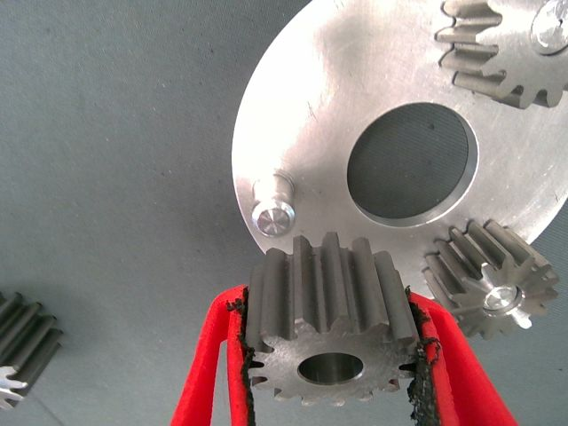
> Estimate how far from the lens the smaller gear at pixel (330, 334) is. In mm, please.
74 millimeters
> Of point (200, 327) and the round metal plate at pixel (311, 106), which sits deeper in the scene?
point (200, 327)
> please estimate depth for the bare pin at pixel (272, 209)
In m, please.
0.120 meters
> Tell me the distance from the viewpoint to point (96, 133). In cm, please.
13.0 centimeters
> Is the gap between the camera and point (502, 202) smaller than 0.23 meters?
yes
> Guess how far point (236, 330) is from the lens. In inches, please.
3.1 inches
